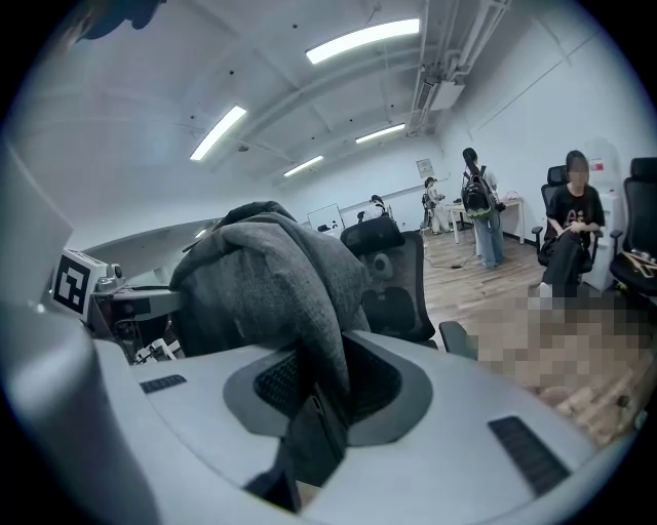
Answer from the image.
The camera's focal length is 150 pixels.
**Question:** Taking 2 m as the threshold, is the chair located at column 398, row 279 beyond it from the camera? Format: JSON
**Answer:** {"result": false}

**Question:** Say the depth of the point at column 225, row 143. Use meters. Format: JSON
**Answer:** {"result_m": 2.547}

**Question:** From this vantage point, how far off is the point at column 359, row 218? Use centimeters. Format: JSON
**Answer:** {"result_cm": 347.8}

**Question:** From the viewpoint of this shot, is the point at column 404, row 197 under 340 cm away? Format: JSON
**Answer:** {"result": false}

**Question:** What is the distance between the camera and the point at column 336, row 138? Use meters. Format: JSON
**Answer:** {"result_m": 3.787}

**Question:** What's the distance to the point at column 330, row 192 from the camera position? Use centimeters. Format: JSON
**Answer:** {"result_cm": 542.7}

